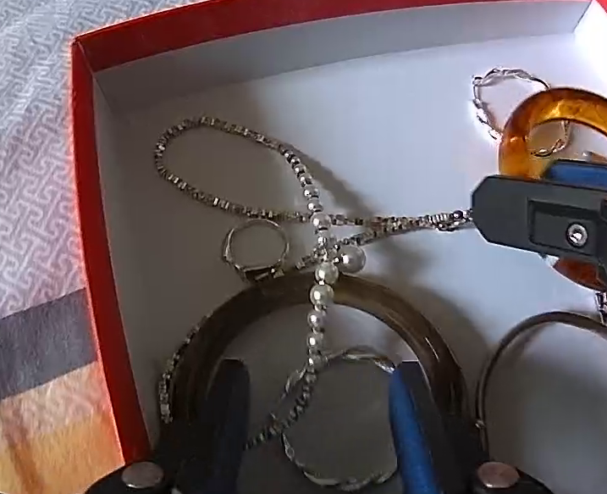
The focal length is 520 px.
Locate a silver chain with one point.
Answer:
[222,138]

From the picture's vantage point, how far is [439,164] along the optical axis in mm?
165

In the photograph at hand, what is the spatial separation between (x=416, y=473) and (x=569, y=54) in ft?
0.607

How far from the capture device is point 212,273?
0.147 m

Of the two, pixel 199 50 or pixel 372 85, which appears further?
pixel 372 85

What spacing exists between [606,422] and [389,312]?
77mm

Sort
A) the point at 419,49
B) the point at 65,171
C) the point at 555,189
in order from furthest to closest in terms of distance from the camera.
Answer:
the point at 419,49
the point at 65,171
the point at 555,189

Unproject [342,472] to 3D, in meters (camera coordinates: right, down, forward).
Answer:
(0.010, 0.058, 0.126)

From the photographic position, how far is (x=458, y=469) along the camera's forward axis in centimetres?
7.8

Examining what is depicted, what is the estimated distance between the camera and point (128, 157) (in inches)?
6.30

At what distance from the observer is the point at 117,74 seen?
0.494 feet

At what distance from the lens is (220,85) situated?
0.171 metres

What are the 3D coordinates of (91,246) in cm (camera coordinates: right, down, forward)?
(-4.9, 0.0, 11.4)

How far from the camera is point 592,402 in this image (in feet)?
0.445

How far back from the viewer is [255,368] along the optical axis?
0.137 metres

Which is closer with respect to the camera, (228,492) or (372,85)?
(228,492)

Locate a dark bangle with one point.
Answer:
(273, 308)

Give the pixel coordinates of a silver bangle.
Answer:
[571, 326]

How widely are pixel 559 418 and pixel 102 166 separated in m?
0.149

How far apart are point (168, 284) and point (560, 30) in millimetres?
186
